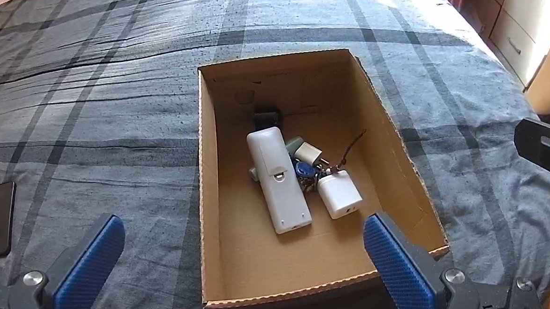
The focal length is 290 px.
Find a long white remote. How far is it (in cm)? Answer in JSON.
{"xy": [284, 196], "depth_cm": 34.0}
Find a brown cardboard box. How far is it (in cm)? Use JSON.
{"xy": [323, 93], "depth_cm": 43.2}
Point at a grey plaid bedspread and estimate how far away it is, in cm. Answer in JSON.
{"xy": [67, 95], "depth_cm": 56.6}
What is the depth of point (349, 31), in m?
0.591
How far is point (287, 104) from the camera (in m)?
0.442
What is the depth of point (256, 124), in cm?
41.7
